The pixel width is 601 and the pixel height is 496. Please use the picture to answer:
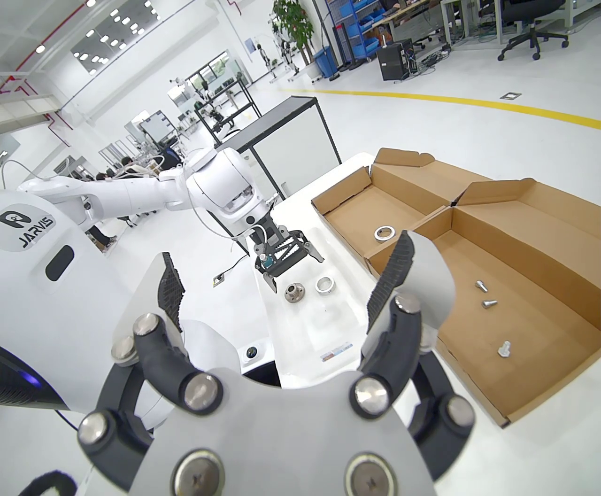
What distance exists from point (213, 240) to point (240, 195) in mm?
2500

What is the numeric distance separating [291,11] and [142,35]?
2.99 meters

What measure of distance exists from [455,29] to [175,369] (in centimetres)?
527.9

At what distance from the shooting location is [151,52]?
421.6cm

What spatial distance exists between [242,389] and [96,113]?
264.80 inches

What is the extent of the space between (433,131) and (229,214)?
2378mm

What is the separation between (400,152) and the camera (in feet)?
2.42

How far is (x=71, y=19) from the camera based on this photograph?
139.47 inches

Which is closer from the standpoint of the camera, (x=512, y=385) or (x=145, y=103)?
(x=512, y=385)

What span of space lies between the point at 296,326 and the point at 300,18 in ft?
15.69

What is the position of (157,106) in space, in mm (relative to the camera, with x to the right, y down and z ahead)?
(-2814, -2911, 4718)

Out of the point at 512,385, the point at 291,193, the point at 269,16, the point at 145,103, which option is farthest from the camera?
the point at 145,103

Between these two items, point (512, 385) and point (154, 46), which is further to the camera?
point (154, 46)

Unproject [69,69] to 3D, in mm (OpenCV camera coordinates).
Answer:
(-4439, -3529, 4157)

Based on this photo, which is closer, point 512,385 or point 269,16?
point 512,385

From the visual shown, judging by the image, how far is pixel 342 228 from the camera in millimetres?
672

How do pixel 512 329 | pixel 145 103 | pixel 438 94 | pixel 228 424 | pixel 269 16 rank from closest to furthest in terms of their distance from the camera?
pixel 228 424
pixel 512 329
pixel 438 94
pixel 269 16
pixel 145 103

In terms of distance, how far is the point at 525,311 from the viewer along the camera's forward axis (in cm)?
33.4

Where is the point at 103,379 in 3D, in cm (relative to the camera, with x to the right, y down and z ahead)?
(-28.9, 21.5, 34.0)

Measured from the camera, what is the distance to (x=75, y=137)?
4.75 m

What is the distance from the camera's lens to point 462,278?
420 mm

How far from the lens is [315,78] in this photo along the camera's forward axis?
15.491 feet

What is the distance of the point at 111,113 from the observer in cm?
465.0
